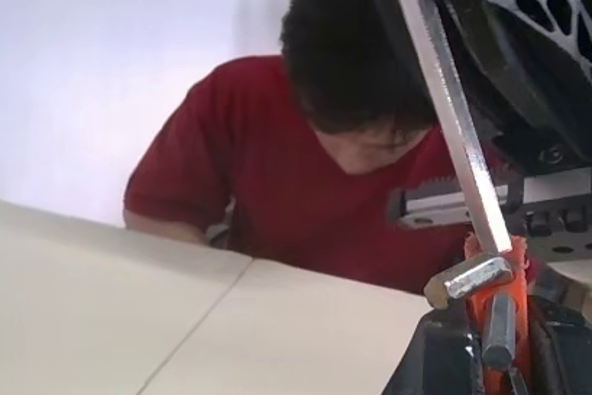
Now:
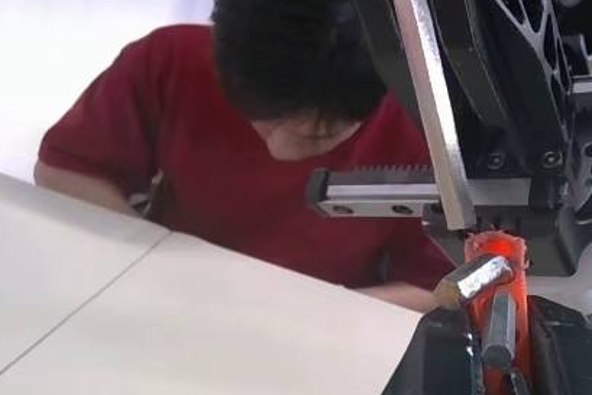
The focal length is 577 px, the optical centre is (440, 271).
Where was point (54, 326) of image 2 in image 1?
[158, 364]
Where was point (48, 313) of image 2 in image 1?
[151, 352]
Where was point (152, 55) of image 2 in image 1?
[217, 92]
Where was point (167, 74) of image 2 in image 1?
[231, 109]
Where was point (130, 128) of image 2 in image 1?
[204, 164]
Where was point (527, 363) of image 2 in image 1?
on the gripper
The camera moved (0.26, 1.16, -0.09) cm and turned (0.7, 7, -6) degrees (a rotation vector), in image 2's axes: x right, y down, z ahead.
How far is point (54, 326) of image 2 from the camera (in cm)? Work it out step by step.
In image 1: (158, 364)
Lens distortion: too large to triangulate
Depth by eye ≈ 40.3 cm
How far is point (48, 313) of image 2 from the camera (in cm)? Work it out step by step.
In image 1: (151, 352)
Lens distortion: too large to triangulate
Depth by eye ≈ 41.3 cm
